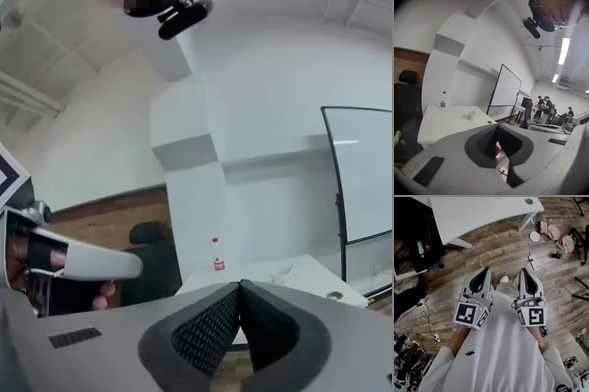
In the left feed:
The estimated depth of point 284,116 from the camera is 95.3 centimeters.
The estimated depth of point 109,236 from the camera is 158.1 centimeters.
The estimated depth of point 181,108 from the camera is 102.0 centimeters.
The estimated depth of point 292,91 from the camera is 93.7 centimeters.
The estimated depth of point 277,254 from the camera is 102.5 centimeters.
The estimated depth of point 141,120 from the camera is 138.4 centimeters.
